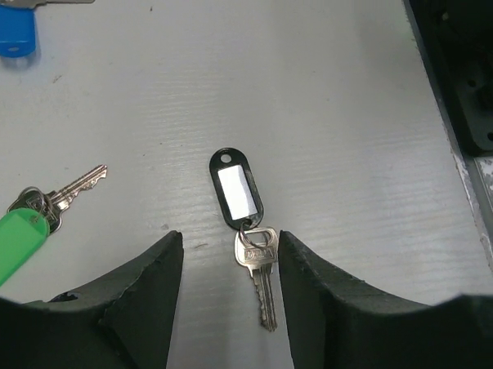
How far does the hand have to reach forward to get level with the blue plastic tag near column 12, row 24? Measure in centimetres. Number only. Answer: 10.8
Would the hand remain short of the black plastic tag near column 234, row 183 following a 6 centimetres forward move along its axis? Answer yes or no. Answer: No.
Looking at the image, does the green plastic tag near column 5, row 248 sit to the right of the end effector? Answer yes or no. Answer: No.
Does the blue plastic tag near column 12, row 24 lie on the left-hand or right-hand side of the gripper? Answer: left
